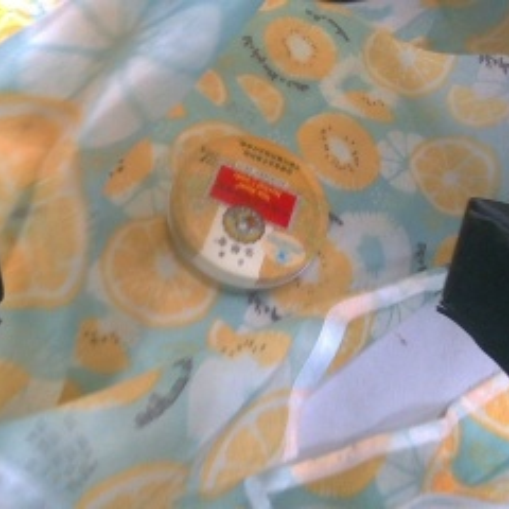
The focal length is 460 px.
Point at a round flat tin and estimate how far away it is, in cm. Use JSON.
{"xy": [247, 213], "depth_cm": 19.6}
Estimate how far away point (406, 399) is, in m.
0.200
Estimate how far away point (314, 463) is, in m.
0.180
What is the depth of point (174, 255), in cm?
20.5
